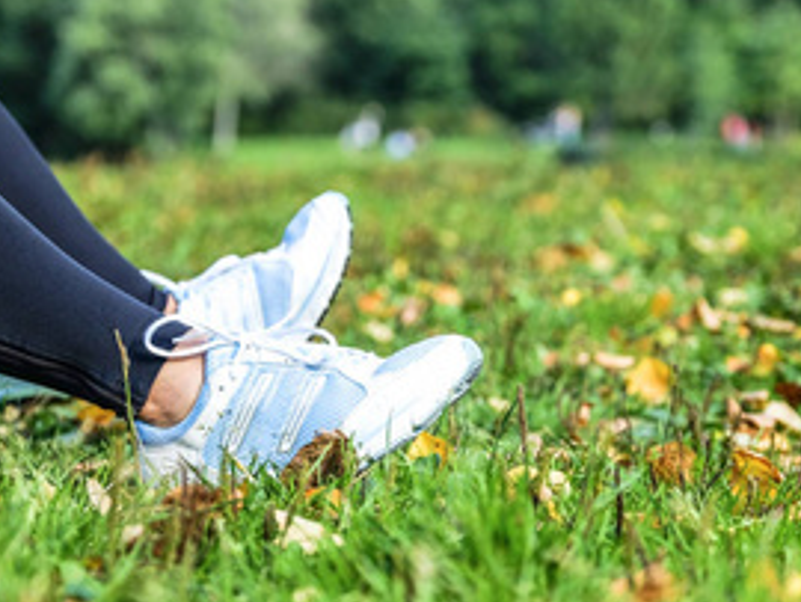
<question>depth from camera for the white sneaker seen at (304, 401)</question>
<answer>1086 mm</answer>
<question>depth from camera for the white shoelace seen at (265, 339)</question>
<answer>1105 mm</answer>
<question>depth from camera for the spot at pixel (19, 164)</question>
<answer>1220 mm</answer>
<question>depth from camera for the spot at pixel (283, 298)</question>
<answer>1249 mm</answer>
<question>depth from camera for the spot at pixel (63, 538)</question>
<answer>953 mm</answer>
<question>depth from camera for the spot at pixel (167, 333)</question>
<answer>1069 mm</answer>
